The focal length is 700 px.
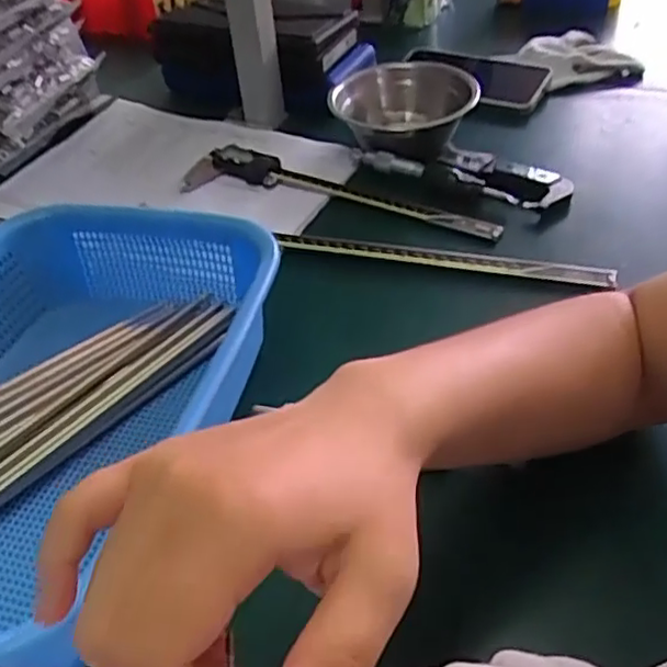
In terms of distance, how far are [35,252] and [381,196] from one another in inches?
10.25

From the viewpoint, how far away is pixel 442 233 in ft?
1.705

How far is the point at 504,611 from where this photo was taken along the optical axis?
390 millimetres

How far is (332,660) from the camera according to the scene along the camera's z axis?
174 mm

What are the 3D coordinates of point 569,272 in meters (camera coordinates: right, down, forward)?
(0.160, -0.041, 0.474)

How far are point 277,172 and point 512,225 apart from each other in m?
0.205

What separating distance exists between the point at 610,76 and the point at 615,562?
483 millimetres

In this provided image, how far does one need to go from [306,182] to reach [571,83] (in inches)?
11.07

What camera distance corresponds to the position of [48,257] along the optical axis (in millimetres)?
476

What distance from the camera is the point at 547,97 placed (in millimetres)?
655

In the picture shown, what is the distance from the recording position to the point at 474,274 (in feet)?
1.591

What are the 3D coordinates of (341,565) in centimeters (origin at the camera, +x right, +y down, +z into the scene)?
(0.2, 6.3, 18.9)

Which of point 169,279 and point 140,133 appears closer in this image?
point 169,279

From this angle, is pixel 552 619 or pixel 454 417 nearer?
pixel 454 417

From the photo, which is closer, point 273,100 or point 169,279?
point 169,279

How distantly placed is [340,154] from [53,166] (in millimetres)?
267

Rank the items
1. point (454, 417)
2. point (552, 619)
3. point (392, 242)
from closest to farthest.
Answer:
point (454, 417) → point (552, 619) → point (392, 242)

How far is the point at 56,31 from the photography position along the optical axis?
2.140ft

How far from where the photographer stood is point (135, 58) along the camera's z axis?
81.7 centimetres

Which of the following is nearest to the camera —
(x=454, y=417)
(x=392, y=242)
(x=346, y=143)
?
(x=454, y=417)

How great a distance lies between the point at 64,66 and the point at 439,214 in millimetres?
405

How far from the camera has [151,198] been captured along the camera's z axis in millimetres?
678

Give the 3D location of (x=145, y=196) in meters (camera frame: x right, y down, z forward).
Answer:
(-0.185, -0.134, 0.686)
